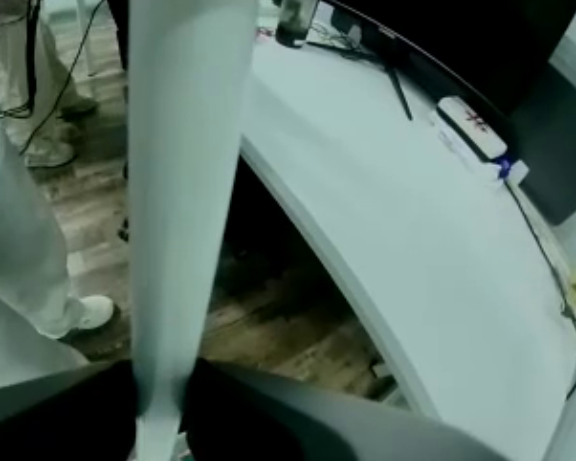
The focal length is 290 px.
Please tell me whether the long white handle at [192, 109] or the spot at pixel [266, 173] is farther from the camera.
The spot at pixel [266, 173].
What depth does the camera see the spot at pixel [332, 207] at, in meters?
Approximately 0.397 m.
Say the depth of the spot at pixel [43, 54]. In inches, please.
Approximately 31.2 in.
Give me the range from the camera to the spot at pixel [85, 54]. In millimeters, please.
Approximately 1444 mm.
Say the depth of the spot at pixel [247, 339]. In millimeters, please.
Approximately 1023 mm.
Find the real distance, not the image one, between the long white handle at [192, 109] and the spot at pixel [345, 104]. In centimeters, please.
Approximately 58.3 cm.
